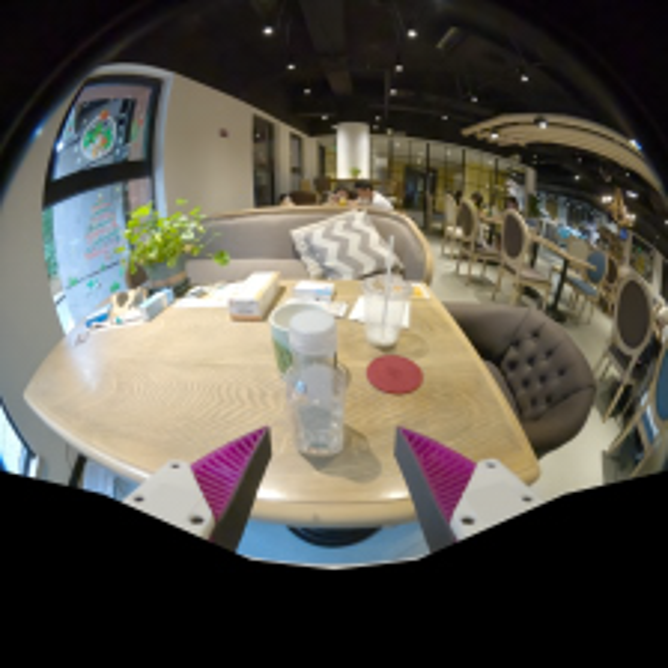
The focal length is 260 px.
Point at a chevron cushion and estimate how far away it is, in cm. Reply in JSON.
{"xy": [344, 246], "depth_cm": 130.2}
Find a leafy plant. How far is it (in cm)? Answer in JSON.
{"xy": [150, 237], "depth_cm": 55.7}
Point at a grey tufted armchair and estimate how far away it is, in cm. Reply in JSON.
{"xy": [547, 380], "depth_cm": 55.4}
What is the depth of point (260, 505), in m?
0.221
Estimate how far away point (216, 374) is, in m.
0.390
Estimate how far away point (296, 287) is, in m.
0.623
